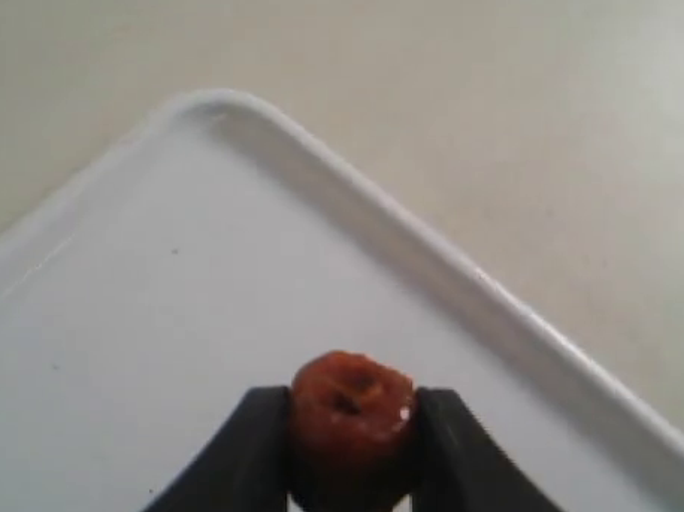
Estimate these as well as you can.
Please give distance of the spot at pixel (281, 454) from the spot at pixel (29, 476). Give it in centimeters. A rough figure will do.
15

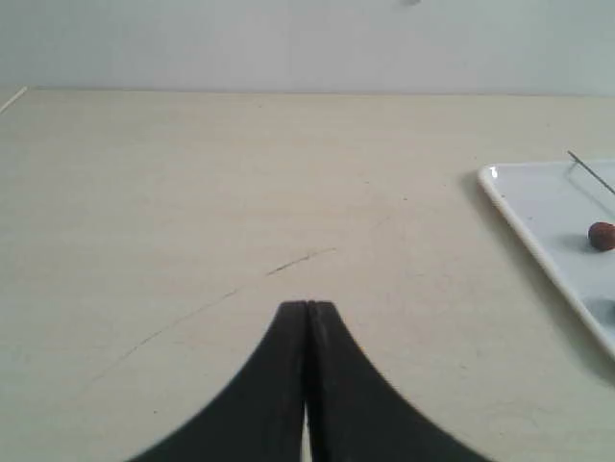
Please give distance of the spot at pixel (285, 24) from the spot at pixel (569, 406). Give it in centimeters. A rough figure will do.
51

